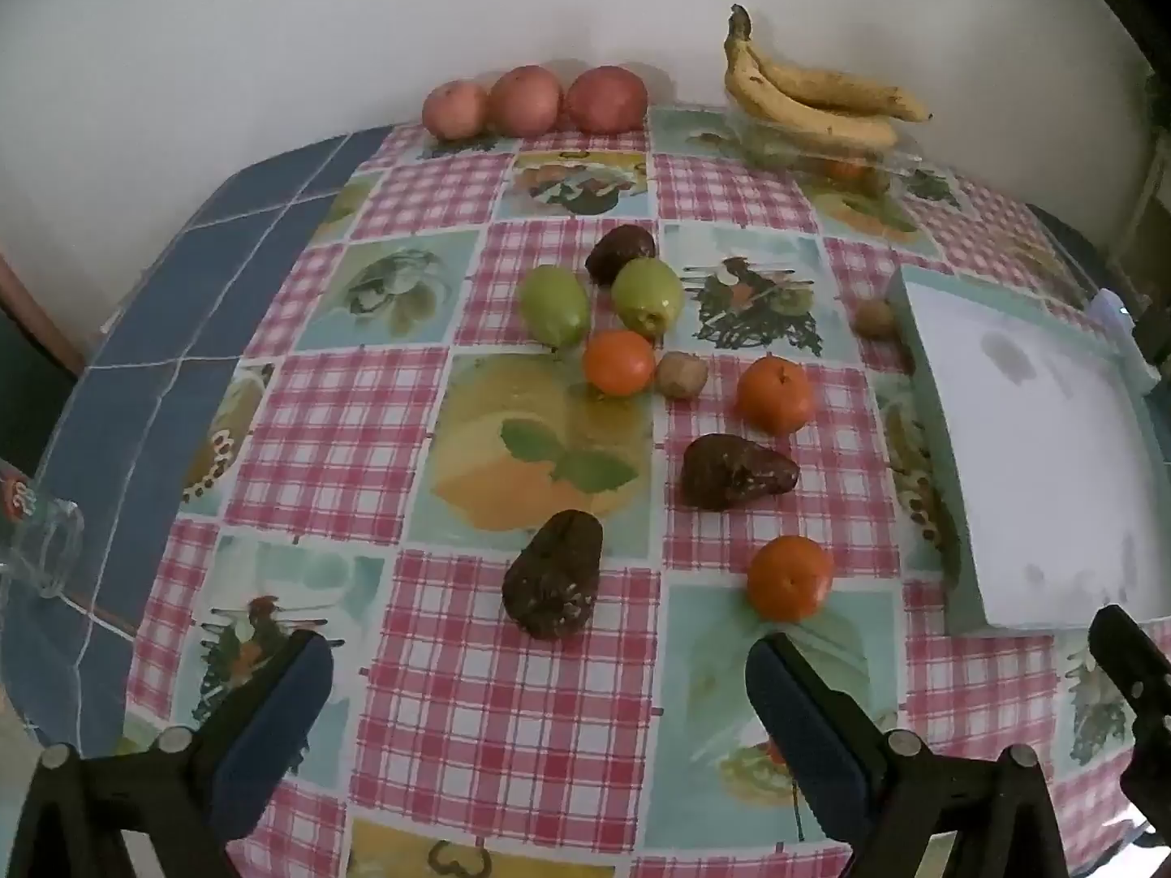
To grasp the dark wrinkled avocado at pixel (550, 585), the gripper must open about 4 cm.
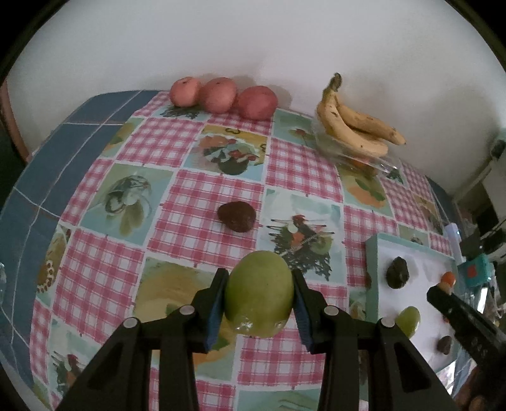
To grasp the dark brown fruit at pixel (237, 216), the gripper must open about 4 cm.
